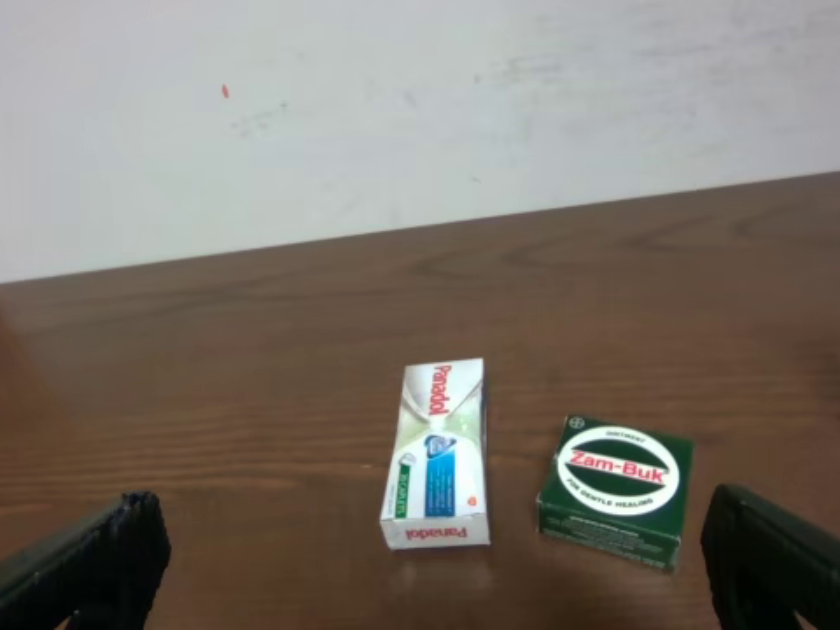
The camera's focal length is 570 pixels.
estimated 3D distance, the white rectangular carton @ (434, 506) to the dark green square box @ (613, 496)	8.3 centimetres.
the dark green square box @ (613, 496) width, estimated	6.1 centimetres.
width (the white rectangular carton @ (434, 506))	4.7 centimetres.
